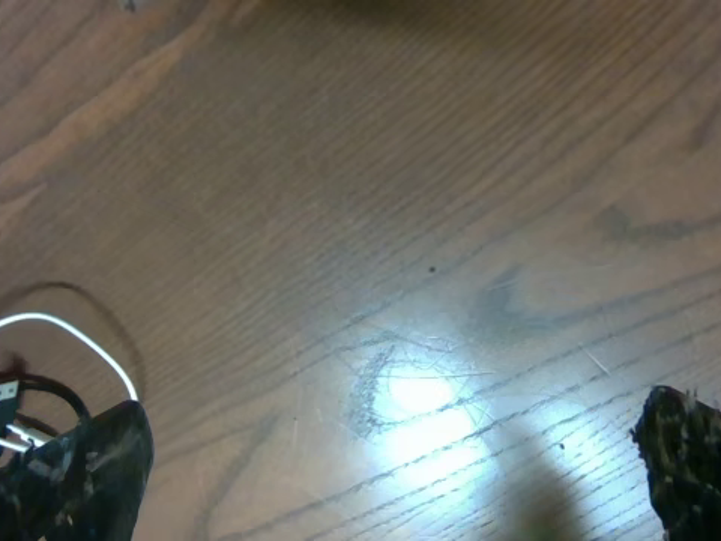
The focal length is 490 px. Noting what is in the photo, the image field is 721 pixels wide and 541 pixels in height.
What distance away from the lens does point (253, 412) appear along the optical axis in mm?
289

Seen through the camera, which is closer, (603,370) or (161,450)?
(603,370)

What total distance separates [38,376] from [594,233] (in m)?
0.332

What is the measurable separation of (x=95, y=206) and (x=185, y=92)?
0.272ft

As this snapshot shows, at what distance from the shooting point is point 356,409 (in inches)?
10.96

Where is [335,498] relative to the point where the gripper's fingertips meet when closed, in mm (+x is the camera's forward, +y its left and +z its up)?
(198, 19, -102)

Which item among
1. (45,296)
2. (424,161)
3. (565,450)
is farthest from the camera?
(45,296)

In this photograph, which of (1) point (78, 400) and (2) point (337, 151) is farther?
(1) point (78, 400)

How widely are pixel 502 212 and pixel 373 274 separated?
7.4cm

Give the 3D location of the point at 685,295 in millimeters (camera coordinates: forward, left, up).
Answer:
(237, -164, -12)

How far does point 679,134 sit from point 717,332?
0.336 feet

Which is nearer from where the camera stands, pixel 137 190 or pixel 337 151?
pixel 337 151

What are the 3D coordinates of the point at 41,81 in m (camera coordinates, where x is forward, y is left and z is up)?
(0.265, 0.170, 0.101)

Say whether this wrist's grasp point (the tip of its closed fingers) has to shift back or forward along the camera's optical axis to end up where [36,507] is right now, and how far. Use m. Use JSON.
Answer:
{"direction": "back", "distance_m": 0.025}

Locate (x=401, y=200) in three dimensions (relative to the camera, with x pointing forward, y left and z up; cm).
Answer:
(24.9, -2.1, 3.6)

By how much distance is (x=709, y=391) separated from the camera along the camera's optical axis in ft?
0.806

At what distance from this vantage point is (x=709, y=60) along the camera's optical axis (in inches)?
8.42

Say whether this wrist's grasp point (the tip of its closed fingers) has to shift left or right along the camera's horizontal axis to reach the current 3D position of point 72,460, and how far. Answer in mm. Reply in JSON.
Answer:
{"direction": "left", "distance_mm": 48}

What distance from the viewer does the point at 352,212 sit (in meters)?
0.255

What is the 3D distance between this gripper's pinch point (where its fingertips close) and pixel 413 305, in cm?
16.8

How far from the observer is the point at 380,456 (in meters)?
0.283

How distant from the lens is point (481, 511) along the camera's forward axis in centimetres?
28.1

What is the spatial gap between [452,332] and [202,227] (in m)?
0.147

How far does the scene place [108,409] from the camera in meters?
0.303

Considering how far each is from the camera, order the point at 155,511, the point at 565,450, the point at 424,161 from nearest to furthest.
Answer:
the point at 424,161 → the point at 565,450 → the point at 155,511

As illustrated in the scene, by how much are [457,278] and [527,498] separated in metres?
0.135

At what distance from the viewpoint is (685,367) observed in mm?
245
